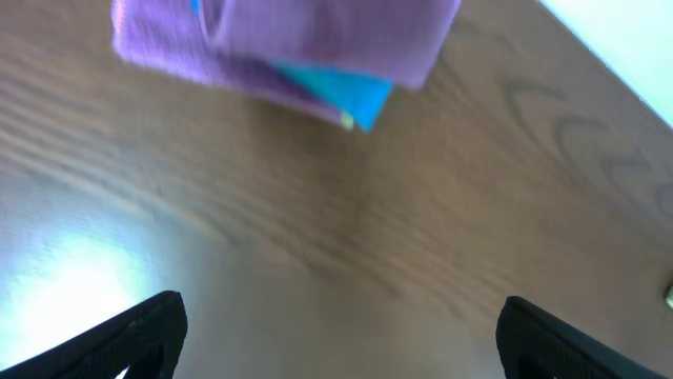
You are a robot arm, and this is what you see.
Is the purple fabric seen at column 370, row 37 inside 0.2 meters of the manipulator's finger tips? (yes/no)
yes
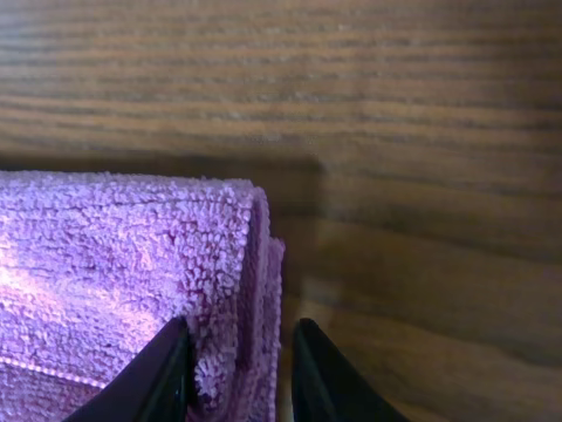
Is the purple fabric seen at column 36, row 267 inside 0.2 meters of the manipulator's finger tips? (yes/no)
yes
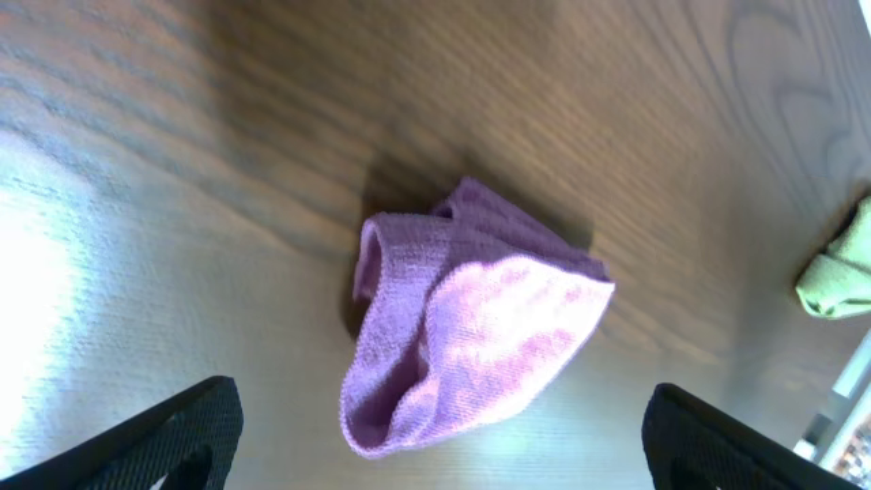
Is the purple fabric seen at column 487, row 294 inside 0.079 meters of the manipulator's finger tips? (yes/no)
no
